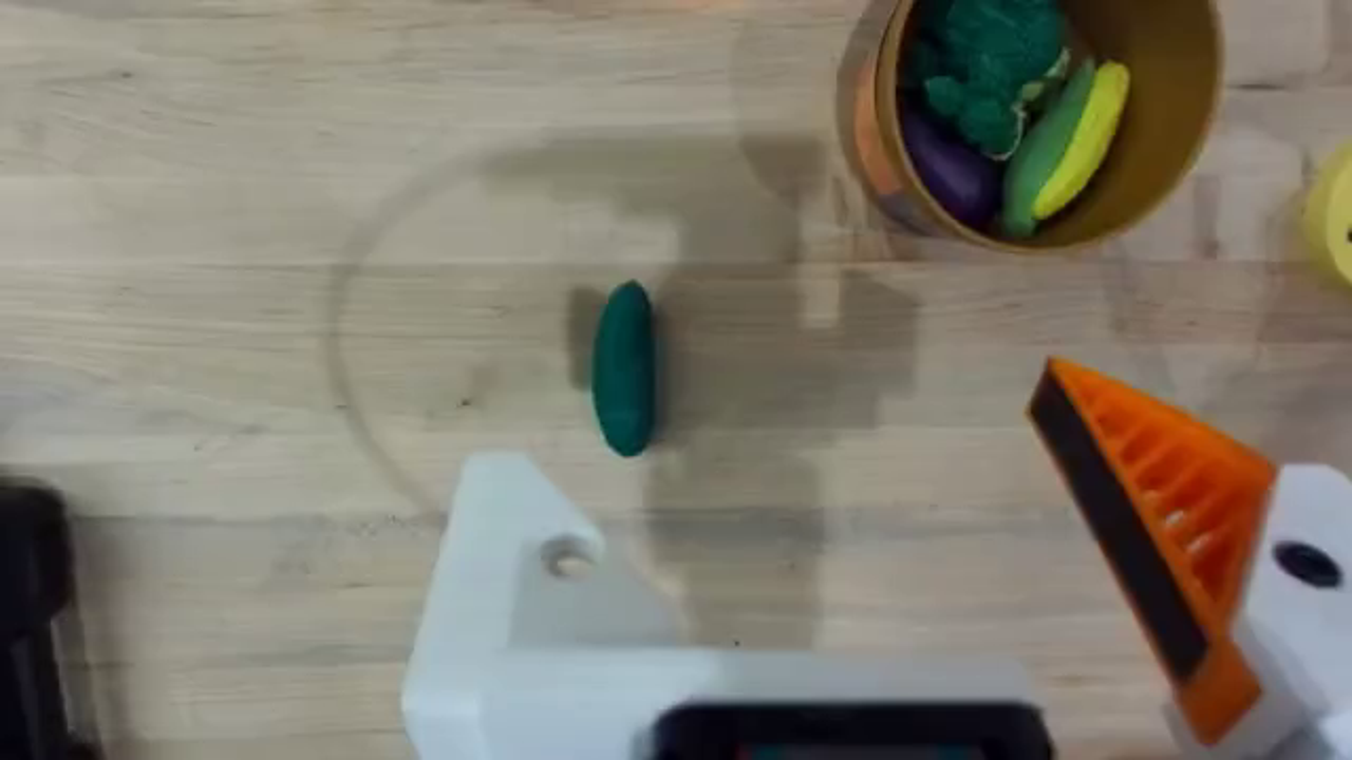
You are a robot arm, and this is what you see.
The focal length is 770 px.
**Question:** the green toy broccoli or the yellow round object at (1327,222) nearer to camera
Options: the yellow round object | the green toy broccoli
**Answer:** the green toy broccoli

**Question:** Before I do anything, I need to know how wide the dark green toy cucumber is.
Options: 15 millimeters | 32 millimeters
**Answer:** 32 millimeters

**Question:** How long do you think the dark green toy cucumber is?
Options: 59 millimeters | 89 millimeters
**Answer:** 89 millimeters

